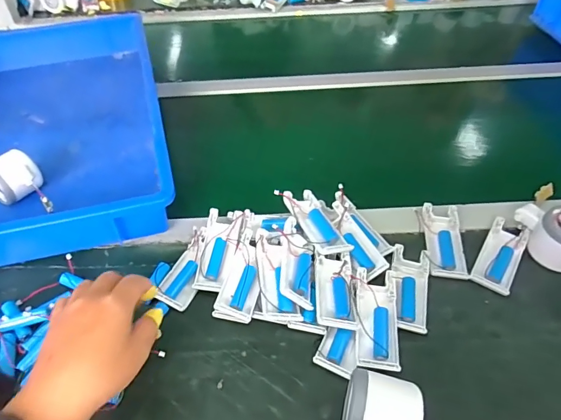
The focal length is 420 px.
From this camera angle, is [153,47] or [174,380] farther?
[153,47]

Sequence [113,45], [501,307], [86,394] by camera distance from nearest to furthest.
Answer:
1. [86,394]
2. [501,307]
3. [113,45]

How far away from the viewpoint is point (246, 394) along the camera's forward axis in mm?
382

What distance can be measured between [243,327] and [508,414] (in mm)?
248

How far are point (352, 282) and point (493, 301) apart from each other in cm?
15.2

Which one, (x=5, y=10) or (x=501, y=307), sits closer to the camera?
(x=501, y=307)

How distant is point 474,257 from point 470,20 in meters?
0.794

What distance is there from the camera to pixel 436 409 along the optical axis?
37.2 centimetres

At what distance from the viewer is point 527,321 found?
0.444 metres

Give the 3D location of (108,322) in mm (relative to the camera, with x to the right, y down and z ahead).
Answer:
(-126, 83, 295)

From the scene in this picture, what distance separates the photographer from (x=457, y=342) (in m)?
0.425

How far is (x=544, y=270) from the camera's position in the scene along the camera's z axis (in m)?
0.480

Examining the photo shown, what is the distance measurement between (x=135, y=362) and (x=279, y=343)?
155 mm

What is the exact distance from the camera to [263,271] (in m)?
0.444

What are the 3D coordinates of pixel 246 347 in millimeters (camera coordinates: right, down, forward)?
(-34, 138, 413)

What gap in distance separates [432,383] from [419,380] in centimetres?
1.2

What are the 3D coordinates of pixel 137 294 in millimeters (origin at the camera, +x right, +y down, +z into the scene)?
(-121, 71, 342)

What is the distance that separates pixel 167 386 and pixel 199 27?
133.2 centimetres

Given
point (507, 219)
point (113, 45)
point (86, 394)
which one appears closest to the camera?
point (86, 394)

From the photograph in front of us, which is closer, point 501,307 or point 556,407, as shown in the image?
point 556,407

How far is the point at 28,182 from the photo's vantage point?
48.6cm

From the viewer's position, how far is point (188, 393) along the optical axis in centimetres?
37.8

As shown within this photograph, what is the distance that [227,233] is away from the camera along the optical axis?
19.03 inches
